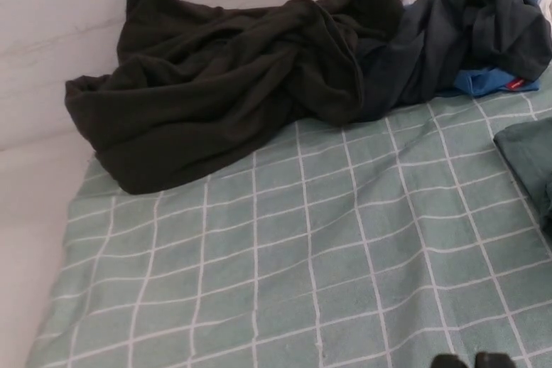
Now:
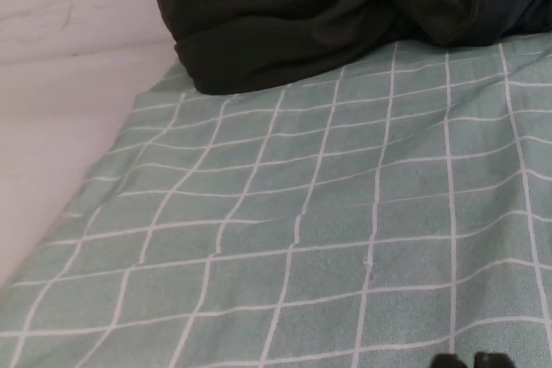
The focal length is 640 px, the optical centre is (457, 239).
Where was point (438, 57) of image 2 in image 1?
[336, 137]
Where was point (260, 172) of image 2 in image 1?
[207, 271]
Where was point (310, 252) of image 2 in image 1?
[270, 342]
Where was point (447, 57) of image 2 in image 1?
[344, 137]
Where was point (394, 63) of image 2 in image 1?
[299, 147]
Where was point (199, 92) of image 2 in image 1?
[127, 192]
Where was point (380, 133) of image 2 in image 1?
[302, 220]
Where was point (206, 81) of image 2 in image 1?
[133, 185]
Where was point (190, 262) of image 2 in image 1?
[173, 367]
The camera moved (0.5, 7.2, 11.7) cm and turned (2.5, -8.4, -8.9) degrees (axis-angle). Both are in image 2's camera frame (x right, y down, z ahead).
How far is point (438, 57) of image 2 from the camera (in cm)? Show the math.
In image 1: (336, 137)
Lens distortion: small
Without the rotation = (336, 137) rotated by (-2.5, 8.4, 8.9) degrees = (446, 157)
Parallax in y = 157 - 57 = 100 px
Pixels from centre = 157 - 239 = -82 px
Depth = (focal length * move down - pixels from centre * move ahead) / parallax = (640 * 7.2 - (-82) * 11.7) / 100 = (4608 - (-959.4)) / 100 = 5567.4 / 100 = 55.7 cm
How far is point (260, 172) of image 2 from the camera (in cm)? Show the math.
In image 1: (207, 271)
Lens distortion: small
Without the rotation = (207, 271) rotated by (-2.5, 8.4, 8.9) degrees = (305, 267)
Parallax in y = 267 - 172 = 95 px
Pixels from centre = 267 - 239 = 28 px
Depth = (focal length * move down - pixels from centre * move ahead) / parallax = (640 * 7.2 - 28 * 11.7) / 95 = (4608 - 327.6) / 95 = 4280.4 / 95 = 45.1 cm
